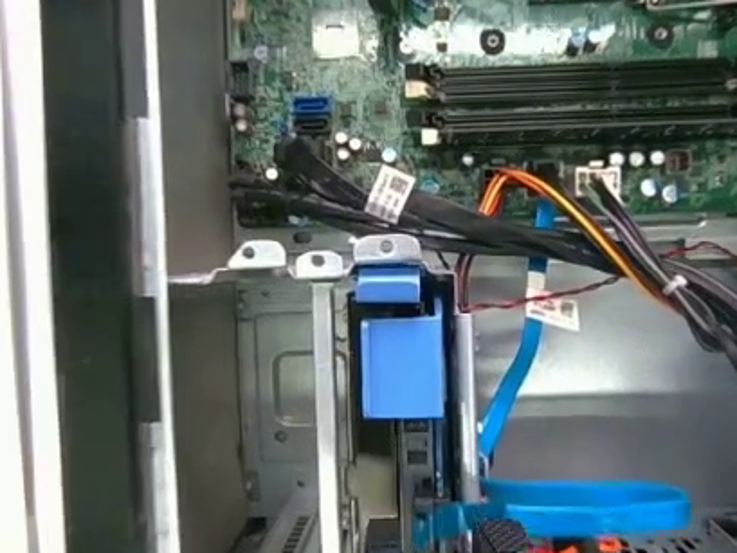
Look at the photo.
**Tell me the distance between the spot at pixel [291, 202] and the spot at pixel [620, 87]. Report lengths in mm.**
That's roughly 153 mm.

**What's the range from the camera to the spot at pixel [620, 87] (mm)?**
Close to 308 mm.

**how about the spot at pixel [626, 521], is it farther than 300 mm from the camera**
No.

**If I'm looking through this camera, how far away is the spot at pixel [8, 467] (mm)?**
Approximately 362 mm.

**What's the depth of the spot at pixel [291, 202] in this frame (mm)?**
Estimated at 280 mm.

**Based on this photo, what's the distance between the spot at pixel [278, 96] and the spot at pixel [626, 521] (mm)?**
I get 231 mm.

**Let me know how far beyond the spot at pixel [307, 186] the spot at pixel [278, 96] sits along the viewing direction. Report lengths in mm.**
Around 46 mm deeper.

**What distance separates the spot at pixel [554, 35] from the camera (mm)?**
It's about 317 mm away.

